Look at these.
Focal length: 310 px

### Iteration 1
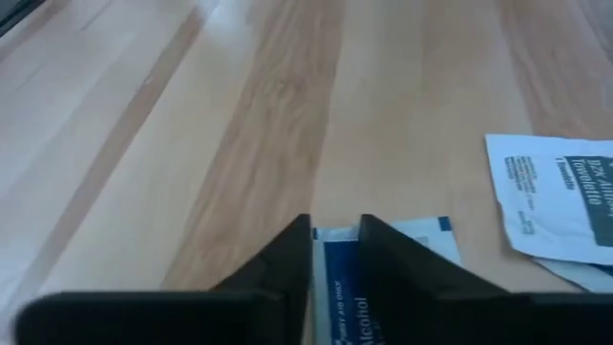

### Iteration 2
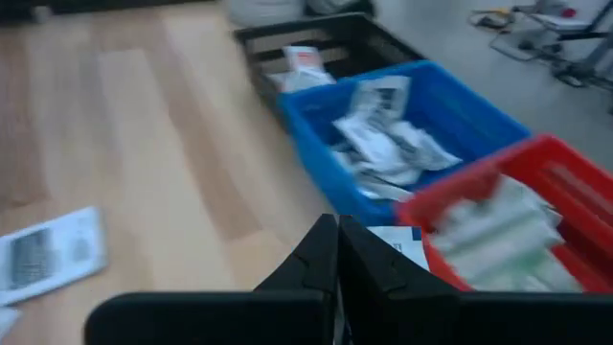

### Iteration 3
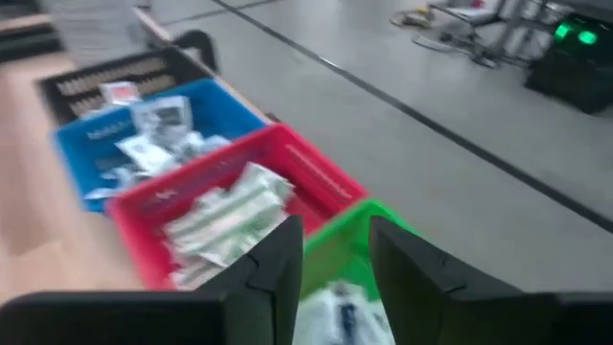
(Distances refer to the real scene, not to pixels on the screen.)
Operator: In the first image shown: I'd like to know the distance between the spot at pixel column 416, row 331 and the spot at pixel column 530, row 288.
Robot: 5.6 cm
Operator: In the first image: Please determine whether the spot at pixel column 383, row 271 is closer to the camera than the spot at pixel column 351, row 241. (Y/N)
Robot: Y
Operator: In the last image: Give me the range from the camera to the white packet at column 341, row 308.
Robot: 19.7 cm
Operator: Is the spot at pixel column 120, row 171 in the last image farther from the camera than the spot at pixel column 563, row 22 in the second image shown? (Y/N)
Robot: N
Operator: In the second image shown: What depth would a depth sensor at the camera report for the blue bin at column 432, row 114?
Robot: 28.1 cm
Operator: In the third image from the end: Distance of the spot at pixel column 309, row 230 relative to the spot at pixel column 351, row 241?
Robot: 2.2 cm
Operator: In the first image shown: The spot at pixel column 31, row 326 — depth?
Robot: 3.6 cm
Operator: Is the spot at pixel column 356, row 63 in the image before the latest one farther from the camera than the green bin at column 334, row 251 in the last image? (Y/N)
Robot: Y
